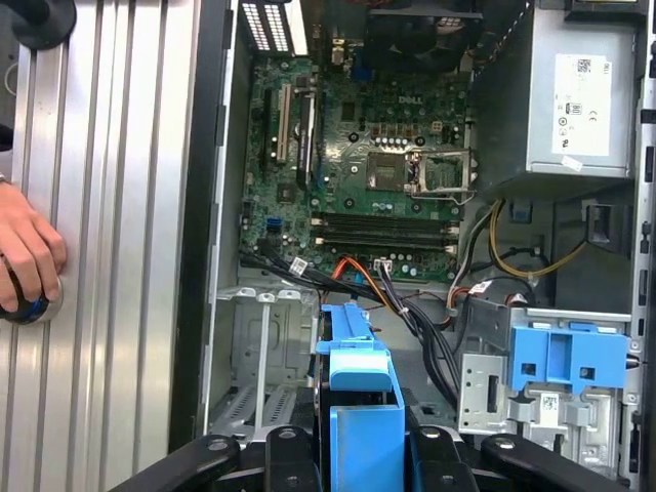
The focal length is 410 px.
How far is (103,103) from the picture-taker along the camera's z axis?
491mm

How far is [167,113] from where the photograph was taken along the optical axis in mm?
487

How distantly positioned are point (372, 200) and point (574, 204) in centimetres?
20.7

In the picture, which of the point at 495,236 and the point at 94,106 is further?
the point at 94,106

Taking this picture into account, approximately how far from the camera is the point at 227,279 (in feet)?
1.407

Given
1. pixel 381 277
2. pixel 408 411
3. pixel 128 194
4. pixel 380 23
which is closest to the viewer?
pixel 408 411

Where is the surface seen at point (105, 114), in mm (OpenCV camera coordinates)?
(-268, -166, 490)

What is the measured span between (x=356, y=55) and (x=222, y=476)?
436 millimetres

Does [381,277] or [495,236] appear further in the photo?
[495,236]

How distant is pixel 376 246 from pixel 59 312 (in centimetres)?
38.6

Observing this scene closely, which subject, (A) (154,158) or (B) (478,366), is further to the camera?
(A) (154,158)

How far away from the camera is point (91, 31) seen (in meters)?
0.494

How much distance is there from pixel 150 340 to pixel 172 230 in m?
0.134

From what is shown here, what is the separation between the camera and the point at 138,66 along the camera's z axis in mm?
490

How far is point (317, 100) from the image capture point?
396 mm

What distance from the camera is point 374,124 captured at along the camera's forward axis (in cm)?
45.7

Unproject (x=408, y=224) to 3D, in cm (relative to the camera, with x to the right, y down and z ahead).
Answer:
(9.1, -2.8, 44.7)

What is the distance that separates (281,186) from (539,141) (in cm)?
26.0

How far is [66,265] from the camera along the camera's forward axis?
48.7 cm

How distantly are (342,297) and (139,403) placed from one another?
282 mm

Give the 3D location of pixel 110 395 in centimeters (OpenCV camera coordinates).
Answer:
(-25.8, 17.3, 48.2)

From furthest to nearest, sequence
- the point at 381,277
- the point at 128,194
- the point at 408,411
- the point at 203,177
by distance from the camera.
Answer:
the point at 128,194 > the point at 381,277 > the point at 203,177 > the point at 408,411

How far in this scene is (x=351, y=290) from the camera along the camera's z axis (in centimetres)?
39.9
